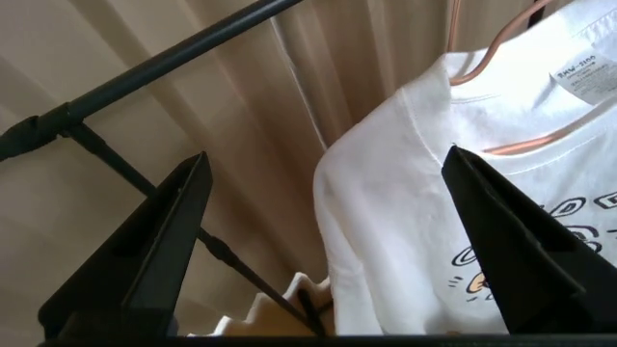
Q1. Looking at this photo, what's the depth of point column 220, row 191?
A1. about 76.9 centimetres

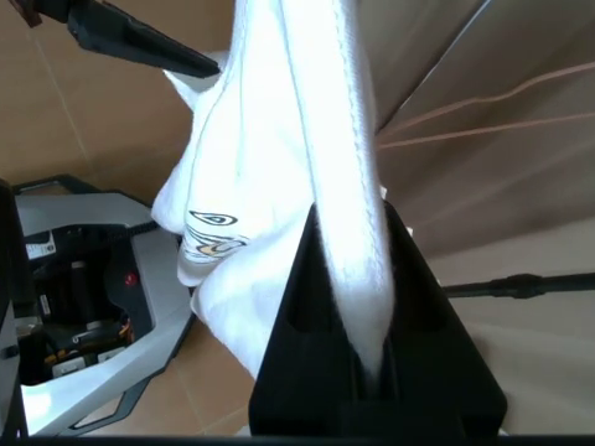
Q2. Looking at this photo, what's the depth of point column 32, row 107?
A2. about 115.8 centimetres

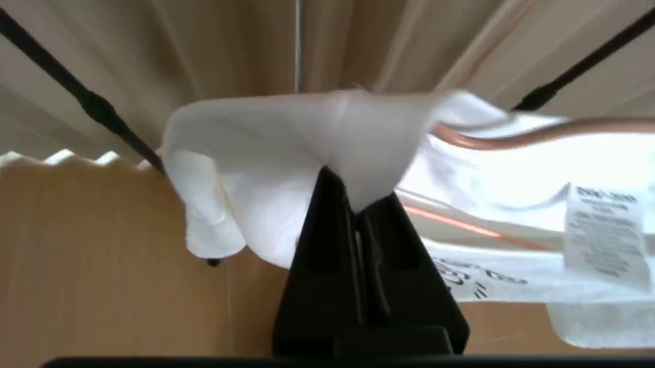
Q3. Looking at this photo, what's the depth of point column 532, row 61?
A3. about 74.0 centimetres

